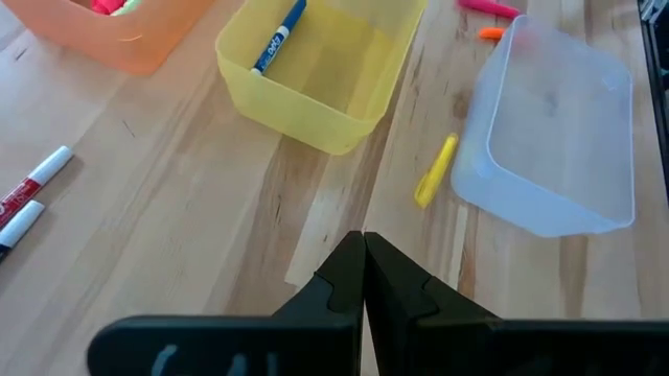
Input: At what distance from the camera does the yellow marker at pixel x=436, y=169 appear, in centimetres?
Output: Looks like 30.1 centimetres.
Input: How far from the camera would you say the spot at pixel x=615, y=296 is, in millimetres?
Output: 300 millimetres or so.
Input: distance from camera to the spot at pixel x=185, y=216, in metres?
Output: 0.243 metres from the camera.
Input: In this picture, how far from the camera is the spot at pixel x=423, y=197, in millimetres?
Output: Somewhere near 287 millimetres.
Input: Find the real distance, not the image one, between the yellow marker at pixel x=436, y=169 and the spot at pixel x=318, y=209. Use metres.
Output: My estimate is 0.113 metres.
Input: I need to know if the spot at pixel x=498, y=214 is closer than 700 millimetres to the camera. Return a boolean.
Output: true
